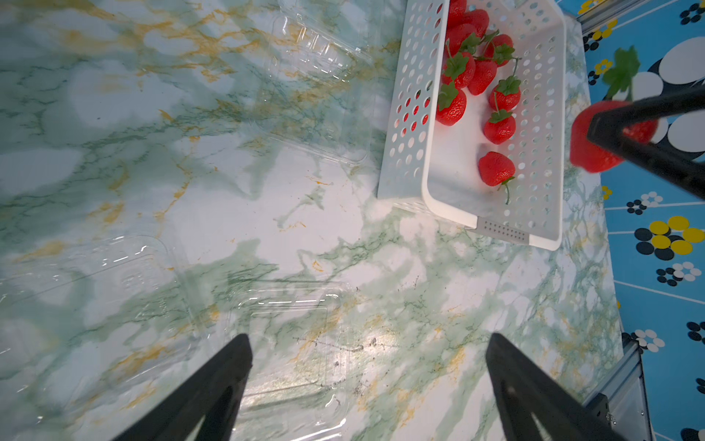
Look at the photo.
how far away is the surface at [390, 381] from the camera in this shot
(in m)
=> 0.253 m
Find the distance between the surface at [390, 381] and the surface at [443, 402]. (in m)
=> 0.085 m
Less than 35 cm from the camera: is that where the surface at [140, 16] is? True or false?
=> True
